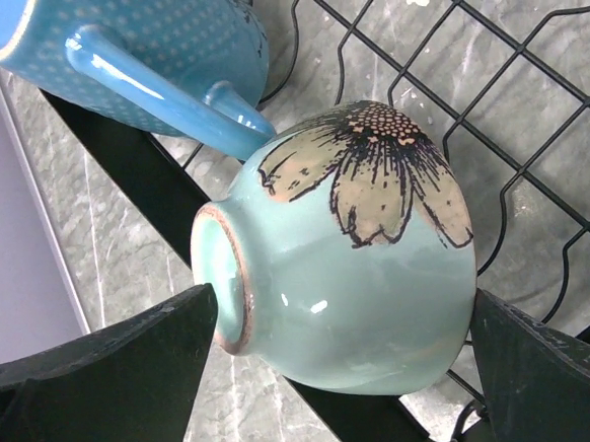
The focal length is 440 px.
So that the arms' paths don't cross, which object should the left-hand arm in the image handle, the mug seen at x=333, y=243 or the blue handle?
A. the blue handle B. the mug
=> A
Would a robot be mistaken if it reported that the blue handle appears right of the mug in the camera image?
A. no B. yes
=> B
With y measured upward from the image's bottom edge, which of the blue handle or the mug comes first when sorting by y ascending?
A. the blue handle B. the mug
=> B
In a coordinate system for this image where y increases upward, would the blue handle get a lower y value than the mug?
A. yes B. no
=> B
